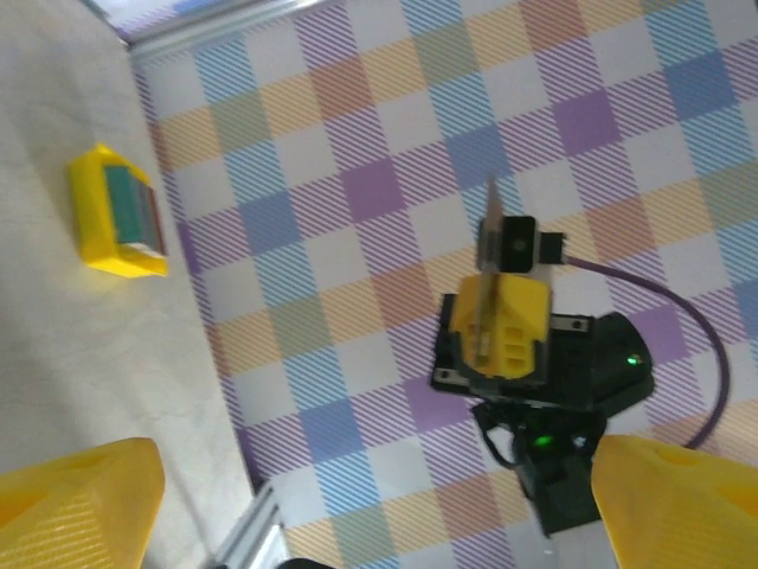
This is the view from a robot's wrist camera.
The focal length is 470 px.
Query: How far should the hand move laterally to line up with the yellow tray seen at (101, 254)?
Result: 10.4 inches to the left
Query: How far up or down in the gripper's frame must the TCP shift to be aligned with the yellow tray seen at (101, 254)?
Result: 3.8 inches down
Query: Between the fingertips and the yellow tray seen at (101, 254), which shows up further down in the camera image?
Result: the fingertips
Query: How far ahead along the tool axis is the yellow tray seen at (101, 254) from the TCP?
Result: 13.8 inches
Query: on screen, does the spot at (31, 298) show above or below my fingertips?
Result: above
